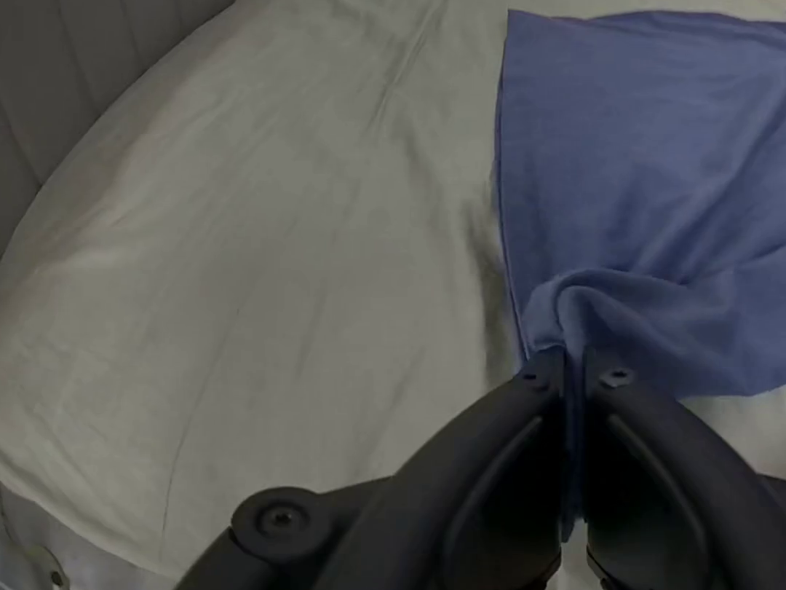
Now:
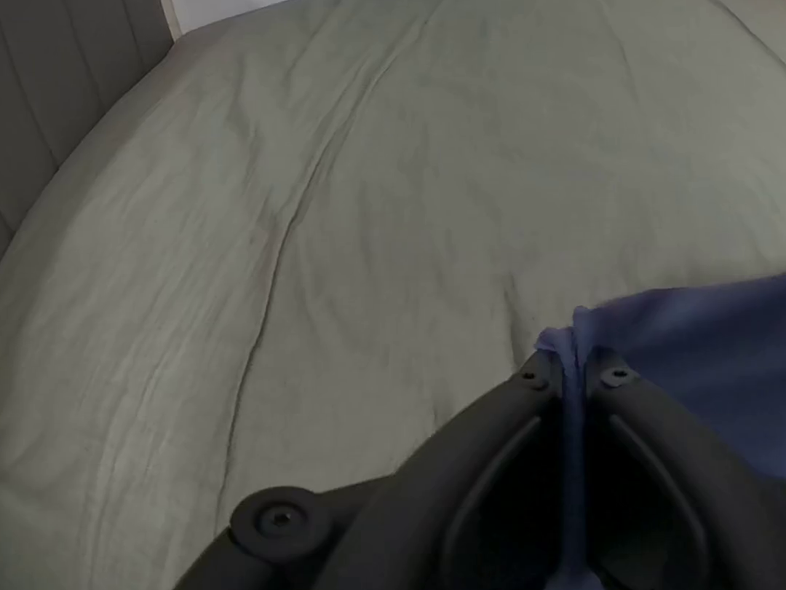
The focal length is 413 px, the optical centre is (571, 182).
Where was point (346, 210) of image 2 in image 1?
[453, 41]
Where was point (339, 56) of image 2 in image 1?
out of view
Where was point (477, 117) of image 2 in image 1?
[535, 5]
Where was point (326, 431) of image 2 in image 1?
[455, 117]
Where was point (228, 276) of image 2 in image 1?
[366, 72]
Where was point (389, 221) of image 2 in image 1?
[486, 43]
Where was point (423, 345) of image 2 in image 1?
[518, 82]
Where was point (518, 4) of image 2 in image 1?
out of view
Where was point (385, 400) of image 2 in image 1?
[496, 102]
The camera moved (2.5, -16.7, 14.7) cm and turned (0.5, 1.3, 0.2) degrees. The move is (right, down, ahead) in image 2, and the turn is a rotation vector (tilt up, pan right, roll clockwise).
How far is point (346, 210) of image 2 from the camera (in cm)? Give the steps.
Match in image 1: (453, 41)
Lens distortion: too large to triangulate
Estimated depth ≈ 26.6 cm
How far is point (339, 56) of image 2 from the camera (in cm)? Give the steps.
Match in image 1: out of view, so can't triangulate
Estimated depth ≈ 46.4 cm
